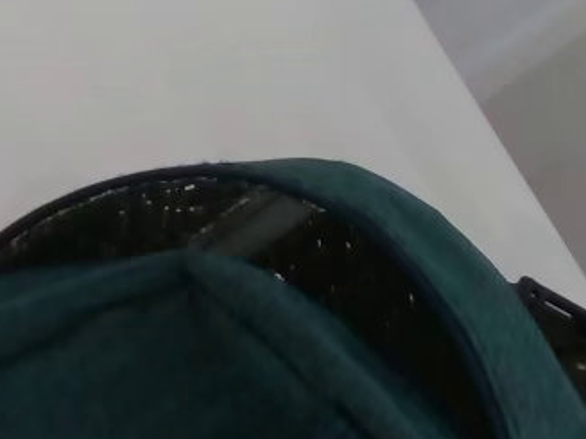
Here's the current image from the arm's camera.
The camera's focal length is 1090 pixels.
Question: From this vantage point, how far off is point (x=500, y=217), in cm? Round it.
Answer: 80

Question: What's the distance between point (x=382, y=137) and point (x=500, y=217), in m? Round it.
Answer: 0.13

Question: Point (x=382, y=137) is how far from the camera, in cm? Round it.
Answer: 71

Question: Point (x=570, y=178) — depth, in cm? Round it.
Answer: 164

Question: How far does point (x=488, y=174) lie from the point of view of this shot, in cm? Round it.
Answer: 82

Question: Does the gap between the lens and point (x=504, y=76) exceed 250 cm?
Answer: no

